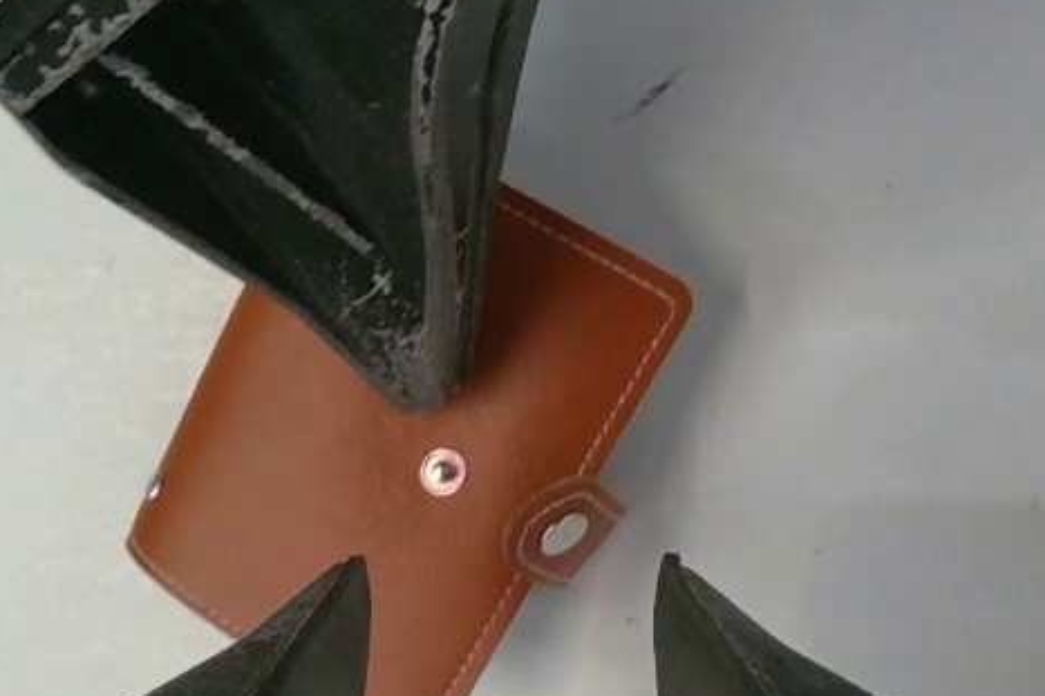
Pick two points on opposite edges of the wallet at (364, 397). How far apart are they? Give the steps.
True size ≈ 8.4 cm
Edge pixels: (235, 309), (592, 552)
Size in the image = √((592 - 235)² + (552 - 309)²) = 432 px
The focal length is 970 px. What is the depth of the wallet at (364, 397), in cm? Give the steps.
Depth = focal length · true size / size in the image = 970 · 8.4 / 432 = 18.9 cm
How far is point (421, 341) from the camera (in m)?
0.157
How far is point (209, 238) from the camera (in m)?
0.146
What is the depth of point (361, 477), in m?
0.184
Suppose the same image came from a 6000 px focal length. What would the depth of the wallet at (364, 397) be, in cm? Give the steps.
Depth = focal length · true size / size in the image = 6000 · 8.4 / 432 = 116.7 cm
